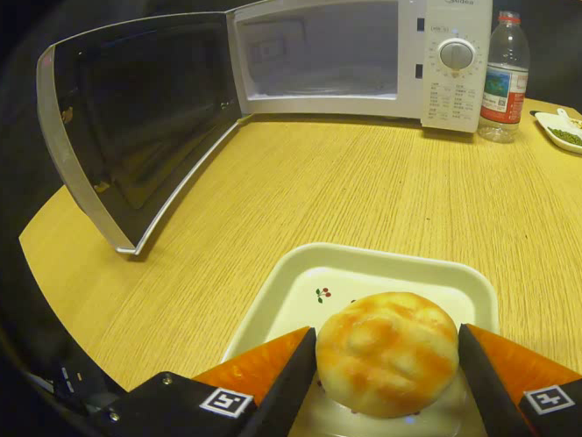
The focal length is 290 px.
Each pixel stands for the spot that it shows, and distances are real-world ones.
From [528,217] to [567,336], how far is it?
142 mm

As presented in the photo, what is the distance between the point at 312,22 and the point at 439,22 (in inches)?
7.63

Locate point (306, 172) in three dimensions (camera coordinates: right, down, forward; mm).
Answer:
(17, -62, 338)

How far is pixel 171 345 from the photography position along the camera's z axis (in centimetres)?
19.6

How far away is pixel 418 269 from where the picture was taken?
181mm

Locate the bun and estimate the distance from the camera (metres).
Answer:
[388,353], 0.104 metres

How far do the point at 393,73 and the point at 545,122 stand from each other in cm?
28.3

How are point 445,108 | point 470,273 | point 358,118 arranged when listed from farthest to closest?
point 358,118 → point 445,108 → point 470,273

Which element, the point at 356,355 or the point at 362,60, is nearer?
the point at 356,355

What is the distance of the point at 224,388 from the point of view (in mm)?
89

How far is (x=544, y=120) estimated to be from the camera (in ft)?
1.039

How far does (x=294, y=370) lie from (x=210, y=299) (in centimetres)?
13.4

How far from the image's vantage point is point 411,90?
13.04 inches

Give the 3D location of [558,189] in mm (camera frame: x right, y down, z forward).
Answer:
(293, -40, 216)

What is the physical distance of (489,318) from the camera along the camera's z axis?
0.135 meters

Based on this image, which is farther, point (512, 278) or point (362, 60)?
point (362, 60)

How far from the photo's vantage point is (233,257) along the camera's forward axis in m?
0.254

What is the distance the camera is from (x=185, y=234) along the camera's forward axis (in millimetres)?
297
